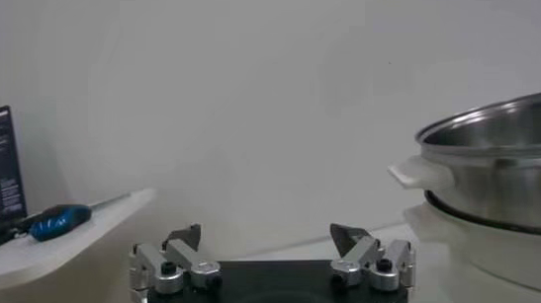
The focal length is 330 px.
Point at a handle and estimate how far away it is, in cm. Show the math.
Pixel: (418, 174)
Opposite edges: (389, 171), (451, 174)
Size in pixels = √((451 − 389)² + (174 − 171)²) = 62 px
Physical size ≈ 6.9 cm
Depth = focal length × physical size ÷ size in pixels = 330 × 6.9 ÷ 62 = 36.7 cm
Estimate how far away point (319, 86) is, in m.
0.658
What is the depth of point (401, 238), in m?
0.612
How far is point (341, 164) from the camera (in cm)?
67.3
